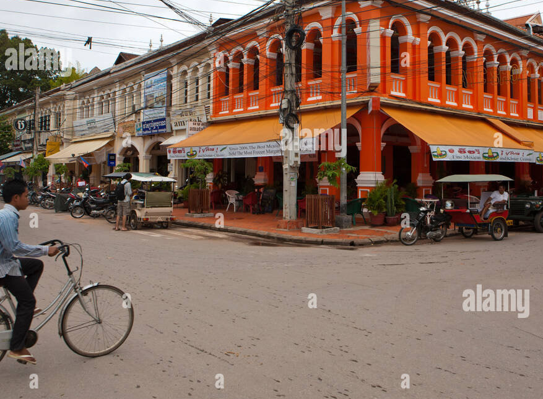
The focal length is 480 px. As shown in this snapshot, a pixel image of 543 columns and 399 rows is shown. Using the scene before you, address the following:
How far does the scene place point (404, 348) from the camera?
193 inches

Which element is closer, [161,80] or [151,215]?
[151,215]

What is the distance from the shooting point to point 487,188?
63.6ft

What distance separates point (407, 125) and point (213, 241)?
776 centimetres

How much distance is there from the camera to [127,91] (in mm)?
33487

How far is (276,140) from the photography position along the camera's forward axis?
17.2 m

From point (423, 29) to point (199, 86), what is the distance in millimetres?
12817

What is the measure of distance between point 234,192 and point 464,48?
1230cm

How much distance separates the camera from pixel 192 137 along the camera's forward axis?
24080mm

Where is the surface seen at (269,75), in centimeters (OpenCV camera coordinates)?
(-10, -561, 2169)

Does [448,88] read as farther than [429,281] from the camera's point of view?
Yes

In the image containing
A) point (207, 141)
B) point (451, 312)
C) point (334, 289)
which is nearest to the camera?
point (451, 312)

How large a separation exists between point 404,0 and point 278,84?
6471 mm

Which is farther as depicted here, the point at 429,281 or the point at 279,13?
the point at 279,13

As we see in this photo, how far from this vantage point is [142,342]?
5.20 meters

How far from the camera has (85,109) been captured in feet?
133

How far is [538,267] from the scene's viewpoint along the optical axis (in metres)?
9.49

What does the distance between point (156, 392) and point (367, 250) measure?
30.4 ft

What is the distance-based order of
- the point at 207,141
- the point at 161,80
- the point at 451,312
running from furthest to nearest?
the point at 161,80 > the point at 207,141 > the point at 451,312

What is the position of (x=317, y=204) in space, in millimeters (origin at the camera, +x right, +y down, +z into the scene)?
(1468, 150, 15353)

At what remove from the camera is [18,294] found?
14.3 feet

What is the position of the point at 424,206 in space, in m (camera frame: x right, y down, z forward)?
(4.79, 0.22, 14.85)

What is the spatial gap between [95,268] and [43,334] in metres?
3.88
